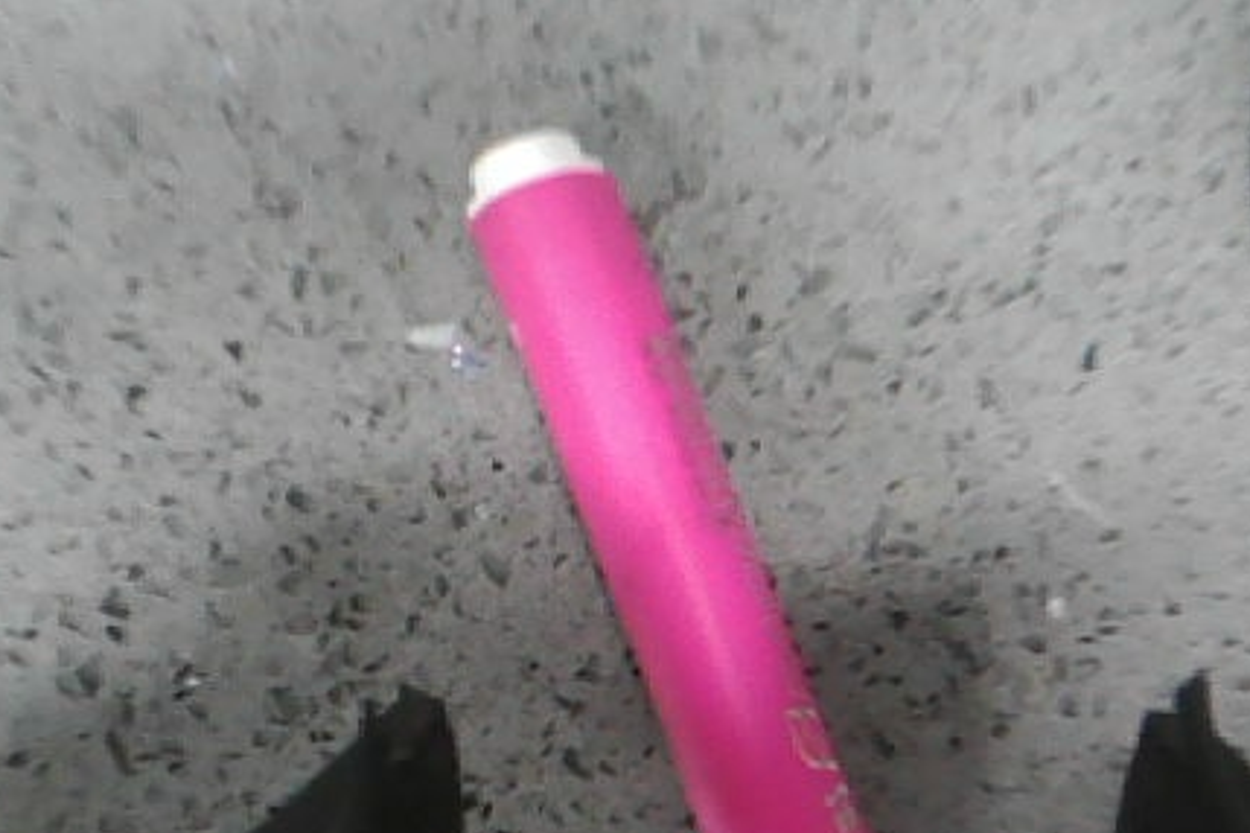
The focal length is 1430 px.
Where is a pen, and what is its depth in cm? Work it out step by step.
Pixel: (703, 636)
Edge pixels: (648, 684), (787, 632)
Apparent size = sqrt((787 - 648)**2 + (684 - 632)**2) = 148 px
Actual size ~ 1.5 cm
Depth = focal length * actual size / apparent size = 1430 * 1.5 / 148 = 14.5 cm
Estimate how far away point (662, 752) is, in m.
0.15
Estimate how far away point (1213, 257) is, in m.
0.17
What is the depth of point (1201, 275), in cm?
16.8
